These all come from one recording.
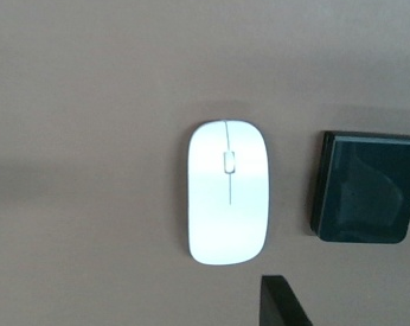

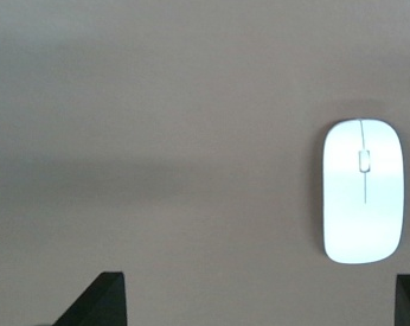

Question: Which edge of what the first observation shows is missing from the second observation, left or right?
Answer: right

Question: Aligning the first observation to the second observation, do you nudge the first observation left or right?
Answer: right

